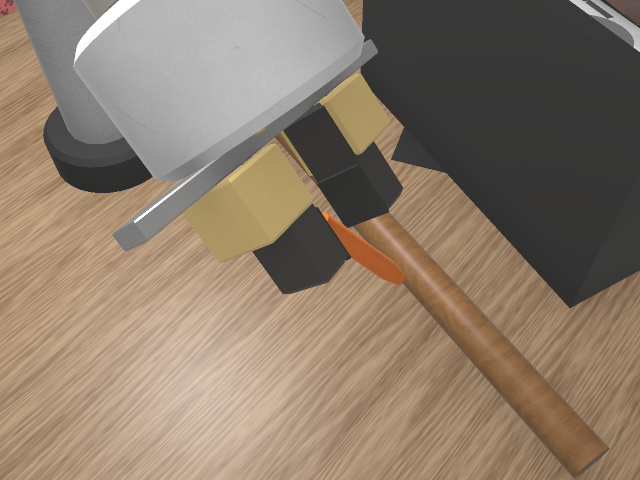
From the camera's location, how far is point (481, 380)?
403 mm

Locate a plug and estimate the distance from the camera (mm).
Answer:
[366, 253], 228 mm

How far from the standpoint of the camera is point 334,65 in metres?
0.186

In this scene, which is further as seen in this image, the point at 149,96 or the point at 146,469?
the point at 146,469

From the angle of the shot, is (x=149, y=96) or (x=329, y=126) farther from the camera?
(x=329, y=126)

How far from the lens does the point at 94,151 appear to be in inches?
18.74

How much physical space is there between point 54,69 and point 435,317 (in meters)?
0.285

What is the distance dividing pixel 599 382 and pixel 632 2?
0.319m

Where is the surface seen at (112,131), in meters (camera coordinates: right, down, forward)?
(-0.145, -0.076, 0.476)

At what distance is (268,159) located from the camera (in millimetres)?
195

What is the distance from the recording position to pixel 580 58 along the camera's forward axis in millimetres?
338

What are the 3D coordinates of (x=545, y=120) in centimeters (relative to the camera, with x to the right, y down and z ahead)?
(12.6, -6.7, 38.0)

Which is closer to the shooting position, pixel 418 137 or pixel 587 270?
pixel 587 270

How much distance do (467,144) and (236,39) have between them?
0.315 meters

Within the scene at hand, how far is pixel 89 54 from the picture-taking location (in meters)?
0.182

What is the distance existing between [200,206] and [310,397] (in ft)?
0.752

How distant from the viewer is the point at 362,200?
234mm

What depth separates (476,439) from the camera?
1.250 ft
